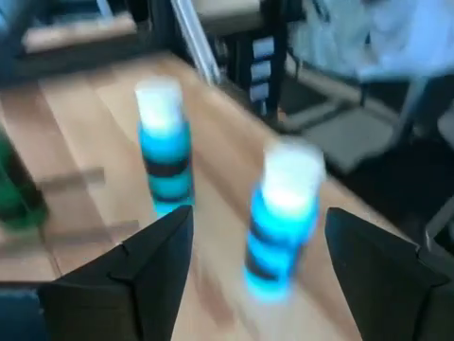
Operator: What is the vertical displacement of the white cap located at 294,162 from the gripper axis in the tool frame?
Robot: 1.3 cm up.
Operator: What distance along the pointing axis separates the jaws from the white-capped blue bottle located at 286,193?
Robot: 3.0 cm.
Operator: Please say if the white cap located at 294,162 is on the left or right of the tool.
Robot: Right.
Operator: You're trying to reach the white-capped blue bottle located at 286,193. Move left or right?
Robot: Right.
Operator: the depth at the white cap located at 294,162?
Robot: 13.7 cm.
